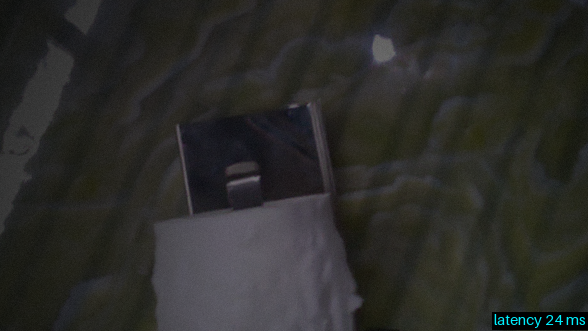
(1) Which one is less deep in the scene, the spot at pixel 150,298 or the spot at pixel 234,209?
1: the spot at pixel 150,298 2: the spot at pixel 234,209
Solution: 2
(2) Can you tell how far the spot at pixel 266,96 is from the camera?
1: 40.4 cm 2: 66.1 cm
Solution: 1
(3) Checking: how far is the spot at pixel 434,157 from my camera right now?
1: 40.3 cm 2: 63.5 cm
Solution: 1
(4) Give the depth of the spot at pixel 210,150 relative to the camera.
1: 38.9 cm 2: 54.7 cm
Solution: 1
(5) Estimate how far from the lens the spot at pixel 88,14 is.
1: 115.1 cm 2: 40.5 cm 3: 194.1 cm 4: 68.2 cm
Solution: 2
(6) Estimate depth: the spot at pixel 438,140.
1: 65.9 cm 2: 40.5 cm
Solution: 2
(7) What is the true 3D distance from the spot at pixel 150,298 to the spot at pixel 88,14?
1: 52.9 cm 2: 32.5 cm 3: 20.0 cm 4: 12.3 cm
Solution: 3
